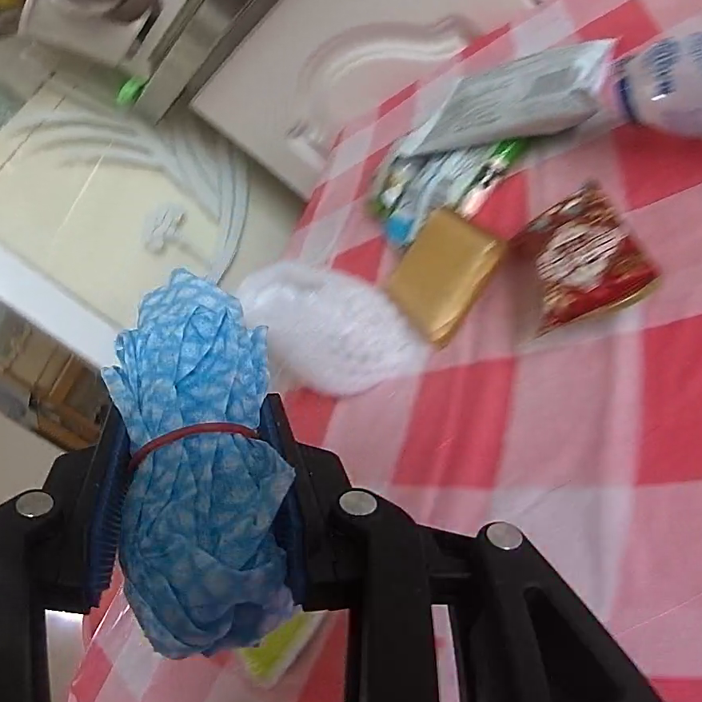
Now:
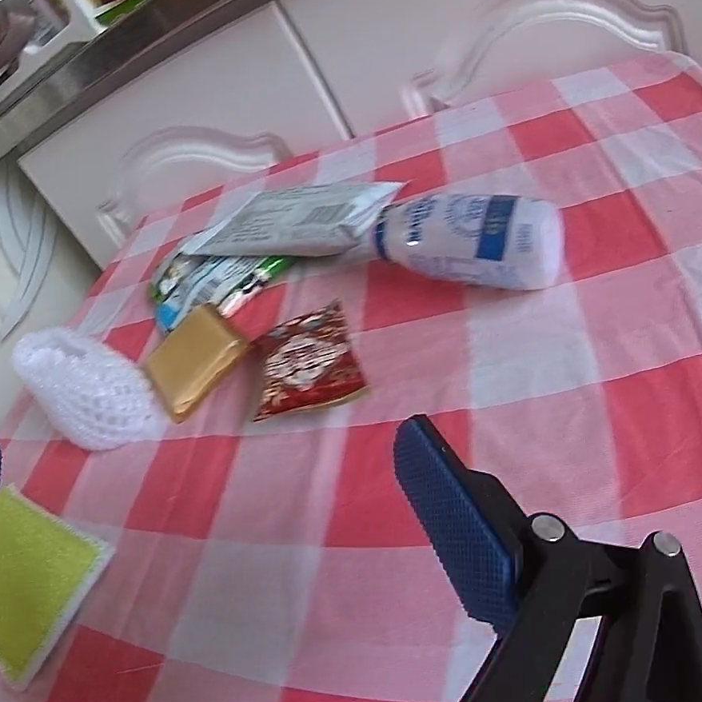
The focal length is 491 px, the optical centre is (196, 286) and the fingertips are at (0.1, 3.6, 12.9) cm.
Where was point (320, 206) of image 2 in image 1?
[541, 76]
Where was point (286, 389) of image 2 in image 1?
[570, 291]
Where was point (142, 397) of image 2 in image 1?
[393, 326]
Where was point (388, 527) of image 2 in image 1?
out of view
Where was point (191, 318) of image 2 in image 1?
[430, 226]
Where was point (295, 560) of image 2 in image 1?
[602, 507]
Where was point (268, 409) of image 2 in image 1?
[553, 319]
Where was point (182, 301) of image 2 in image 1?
[414, 208]
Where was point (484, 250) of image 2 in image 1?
out of view
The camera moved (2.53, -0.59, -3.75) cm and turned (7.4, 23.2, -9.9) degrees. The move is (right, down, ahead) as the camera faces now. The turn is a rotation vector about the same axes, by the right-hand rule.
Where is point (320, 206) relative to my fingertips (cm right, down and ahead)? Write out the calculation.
In image 1: (541, 76)
Lens distortion: too large to triangulate
Depth by eye ≈ 30.4 cm
Right of the camera ≈ 7.9 cm
Down from the camera ≈ -5.1 cm
Offset = (right, down, depth) − fingertips = (7.9, -5.1, 30.4) − (0.1, 3.6, 12.9) = (7.8, -8.7, 17.5) cm
If I closed now, would that point be between the fingertips? no
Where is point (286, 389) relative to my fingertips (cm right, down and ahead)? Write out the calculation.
In image 1: (570, 291)
Lens distortion: too large to triangulate
Depth by eye ≈ 21.5 cm
Right of the camera ≈ 4.1 cm
Down from the camera ≈ 4.7 cm
Offset = (right, down, depth) − fingertips = (4.1, 4.7, 21.5) − (0.1, 3.6, 12.9) = (4.0, 1.1, 8.6) cm
If I closed now, would that point be between the fingertips? no
